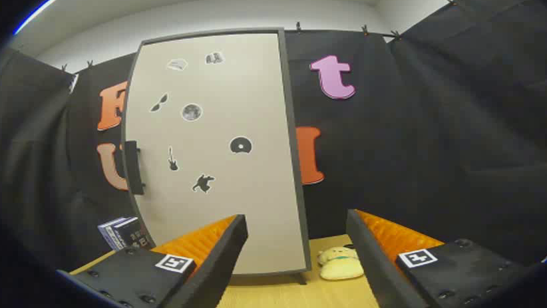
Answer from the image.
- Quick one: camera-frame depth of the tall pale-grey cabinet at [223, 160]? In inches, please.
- 18.1 inches
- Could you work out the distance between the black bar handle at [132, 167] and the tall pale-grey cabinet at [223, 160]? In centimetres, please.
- 22.4 centimetres
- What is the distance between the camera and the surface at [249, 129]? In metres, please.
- 0.472 metres
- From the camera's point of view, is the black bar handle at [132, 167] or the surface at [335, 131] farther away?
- The surface at [335, 131]
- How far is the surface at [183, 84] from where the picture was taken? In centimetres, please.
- 46.7 centimetres
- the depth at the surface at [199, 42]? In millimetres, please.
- 485 millimetres
